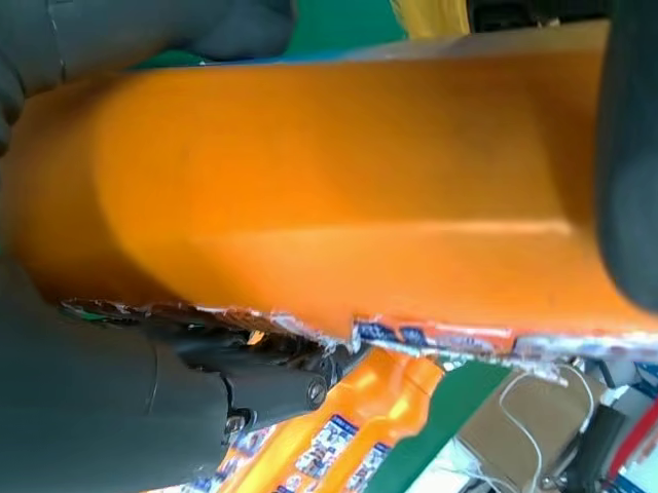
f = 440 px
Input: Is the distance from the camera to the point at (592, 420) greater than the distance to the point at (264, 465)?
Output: Yes
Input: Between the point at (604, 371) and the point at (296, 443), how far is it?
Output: 62 cm
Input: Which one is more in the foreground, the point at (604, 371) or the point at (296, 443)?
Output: The point at (296, 443)
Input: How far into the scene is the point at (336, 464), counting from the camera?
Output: 35 cm
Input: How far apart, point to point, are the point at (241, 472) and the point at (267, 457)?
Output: 2 cm
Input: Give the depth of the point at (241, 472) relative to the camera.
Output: 30 cm
